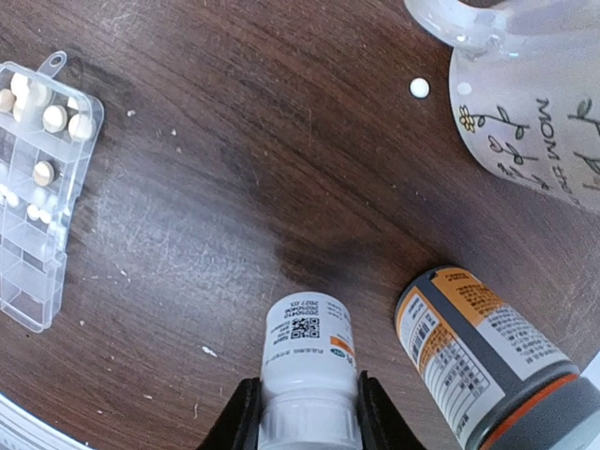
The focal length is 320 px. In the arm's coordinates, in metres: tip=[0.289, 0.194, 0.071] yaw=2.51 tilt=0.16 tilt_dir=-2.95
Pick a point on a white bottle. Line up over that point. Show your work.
White bottle: at (309, 361)
Where the gripper would land: (294, 298)
Error right in the picture ≈ 0.000 m
Error up in the picture ≈ 0.015 m, ignoring height (the point only appears below the landing spot because of the viewpoint)
Picture right, in the arm's axes = (cos(yaw), sin(yaw)) = (cos(2.51), sin(2.51)) = (-0.807, 0.590)
Picture up, in the arm's axes = (-sin(yaw), cos(yaw)) = (-0.590, -0.807)
Move = error right × picture right + error up × picture up = 0.000 × (-0.807, 0.590) + 0.015 × (-0.590, -0.807) = (-0.009, -0.012) m
New position = tip + move = (0.289, 0.194) + (-0.009, -0.012) = (0.280, 0.182) m
Length of the move = √((-0.009)² + (-0.012)²) = 0.015 m
Lined up before moving (within 0.02 m)? 0.015 < 0.02, so yes
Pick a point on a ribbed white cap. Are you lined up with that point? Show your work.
Ribbed white cap: at (313, 424)
Where the gripper would land: (294, 298)
Error right in the picture ≈ -0.001 m
Error up in the picture ≈ 0.009 m, ignoring height (the point only appears below the landing spot because of the viewpoint)
Picture right, in the arm's axes = (cos(yaw), sin(yaw)) = (cos(2.51), sin(2.51)) = (-0.807, 0.590)
Picture up, in the arm's axes = (-sin(yaw), cos(yaw)) = (-0.590, -0.807)
Move = error right × picture right + error up × picture up = -0.001 × (-0.807, 0.590) + 0.009 × (-0.590, -0.807) = (-0.005, -0.008) m
New position = tip + move = (0.289, 0.194) + (-0.005, -0.008) = (0.284, 0.186) m
Length of the move = √((-0.005)² + (-0.008)²) = 0.009 m
Lined up (within 0.02 m)? 0.009 < 0.02, so yes
